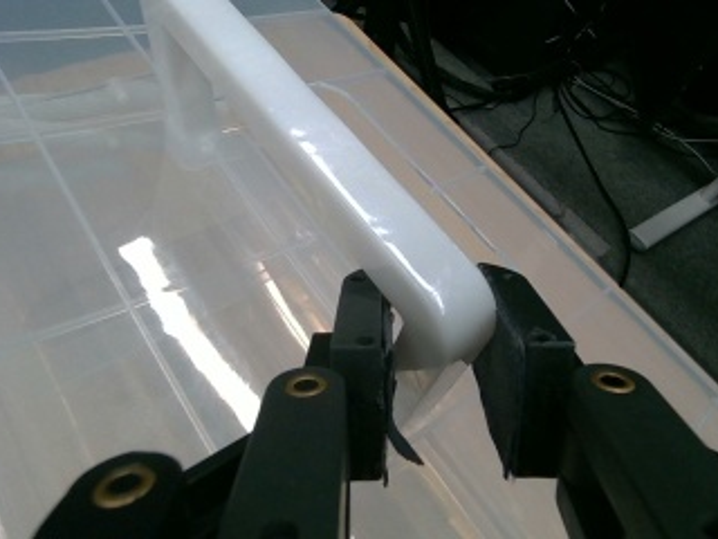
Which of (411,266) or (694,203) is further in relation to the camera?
(694,203)

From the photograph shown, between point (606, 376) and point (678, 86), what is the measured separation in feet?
5.89

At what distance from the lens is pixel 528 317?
0.270 feet

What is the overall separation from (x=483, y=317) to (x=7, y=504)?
217 mm

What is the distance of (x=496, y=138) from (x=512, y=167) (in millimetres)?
119

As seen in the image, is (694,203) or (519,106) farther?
(519,106)

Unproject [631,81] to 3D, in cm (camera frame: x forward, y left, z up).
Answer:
(160.3, -93.5, 64.3)

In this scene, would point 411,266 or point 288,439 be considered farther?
point 411,266

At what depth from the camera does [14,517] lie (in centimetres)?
20.2

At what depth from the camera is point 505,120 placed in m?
1.49

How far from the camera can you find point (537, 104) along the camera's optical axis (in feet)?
5.11

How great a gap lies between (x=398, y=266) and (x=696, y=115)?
2.01 meters

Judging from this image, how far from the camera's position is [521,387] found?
7.5 cm

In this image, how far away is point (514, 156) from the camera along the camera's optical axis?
1.41 m

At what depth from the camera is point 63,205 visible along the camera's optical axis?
283 millimetres

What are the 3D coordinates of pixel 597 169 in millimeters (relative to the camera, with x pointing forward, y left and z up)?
(1425, -723, 302)

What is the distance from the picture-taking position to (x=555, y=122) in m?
1.52

